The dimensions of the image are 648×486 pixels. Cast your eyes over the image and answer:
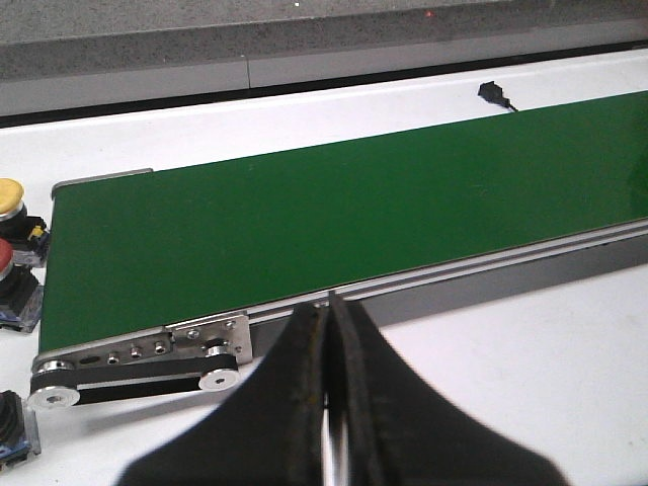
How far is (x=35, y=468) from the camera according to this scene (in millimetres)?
326

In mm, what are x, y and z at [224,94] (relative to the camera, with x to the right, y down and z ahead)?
(-121, -151, 598)

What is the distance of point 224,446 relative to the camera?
0.062 m

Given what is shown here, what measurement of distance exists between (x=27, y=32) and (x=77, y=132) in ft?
0.350

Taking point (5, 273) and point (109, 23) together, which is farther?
point (109, 23)

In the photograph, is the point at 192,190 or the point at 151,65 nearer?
the point at 192,190

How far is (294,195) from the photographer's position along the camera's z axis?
40.0 cm

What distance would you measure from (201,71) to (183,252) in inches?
11.24

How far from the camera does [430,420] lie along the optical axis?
68 millimetres

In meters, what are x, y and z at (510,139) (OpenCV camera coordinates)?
(0.168, -0.074, 0.451)

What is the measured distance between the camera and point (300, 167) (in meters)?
0.423

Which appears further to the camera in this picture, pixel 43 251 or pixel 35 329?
pixel 43 251

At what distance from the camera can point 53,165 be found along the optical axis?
1.691 ft

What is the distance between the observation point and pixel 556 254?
1.277 feet

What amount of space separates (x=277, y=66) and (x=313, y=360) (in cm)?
53.9

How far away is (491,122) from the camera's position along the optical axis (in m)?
0.468

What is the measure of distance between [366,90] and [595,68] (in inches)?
12.33

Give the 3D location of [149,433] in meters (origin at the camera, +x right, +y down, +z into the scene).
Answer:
(-0.120, 0.146, 0.342)

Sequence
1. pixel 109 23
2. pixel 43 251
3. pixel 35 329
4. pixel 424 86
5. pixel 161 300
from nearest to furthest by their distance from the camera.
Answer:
pixel 161 300
pixel 35 329
pixel 43 251
pixel 109 23
pixel 424 86

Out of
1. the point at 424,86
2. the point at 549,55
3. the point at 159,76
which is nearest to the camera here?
the point at 159,76

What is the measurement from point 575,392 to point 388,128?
1.075 ft

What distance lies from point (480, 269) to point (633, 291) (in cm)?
15.8

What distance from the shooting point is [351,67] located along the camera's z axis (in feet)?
1.997
